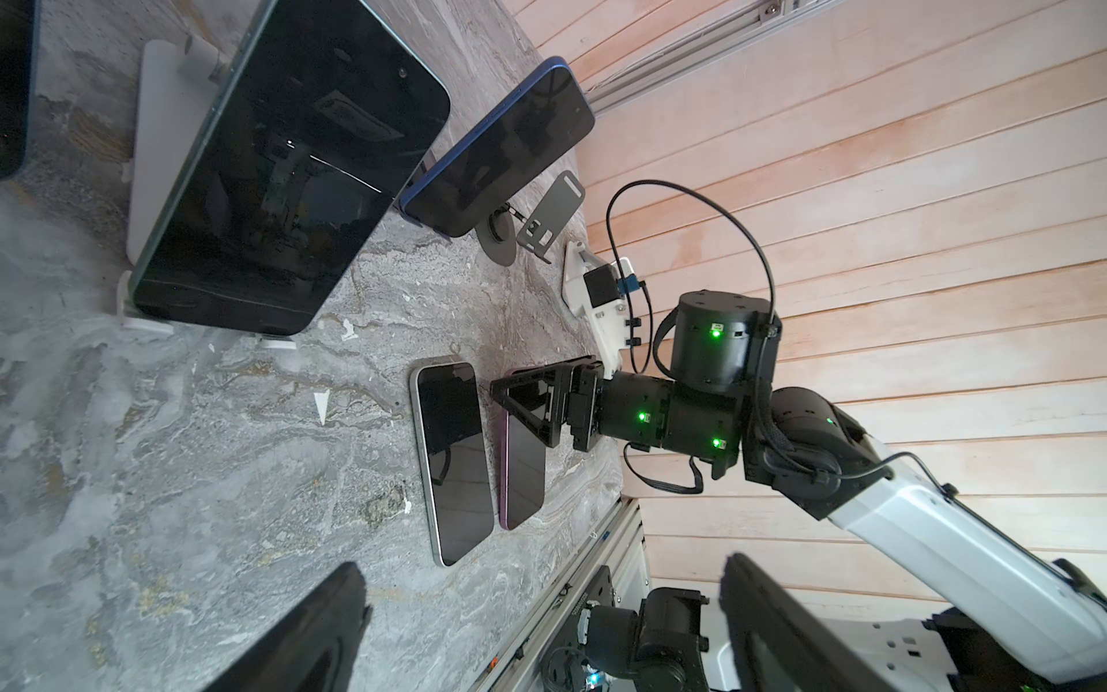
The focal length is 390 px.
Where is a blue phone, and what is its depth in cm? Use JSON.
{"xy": [539, 121], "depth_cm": 26.4}
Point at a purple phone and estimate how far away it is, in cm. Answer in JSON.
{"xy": [520, 448], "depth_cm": 41.1}
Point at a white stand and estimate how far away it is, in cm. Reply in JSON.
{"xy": [182, 70], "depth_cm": 18.8}
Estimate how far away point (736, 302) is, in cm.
28.9
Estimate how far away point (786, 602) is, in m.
0.07
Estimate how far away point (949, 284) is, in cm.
55.8
